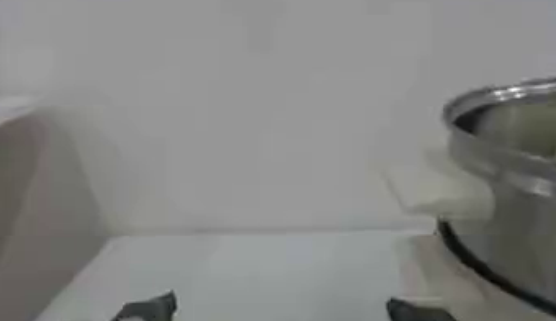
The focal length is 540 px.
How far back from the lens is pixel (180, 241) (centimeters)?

73.0 centimeters

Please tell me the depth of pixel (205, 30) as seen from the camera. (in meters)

0.684 meters

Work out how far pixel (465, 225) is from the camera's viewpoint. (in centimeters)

30.2 centimeters

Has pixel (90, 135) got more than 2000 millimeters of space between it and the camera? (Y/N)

N

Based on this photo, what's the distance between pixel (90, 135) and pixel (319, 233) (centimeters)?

34.2 centimeters

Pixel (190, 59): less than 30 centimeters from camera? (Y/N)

N

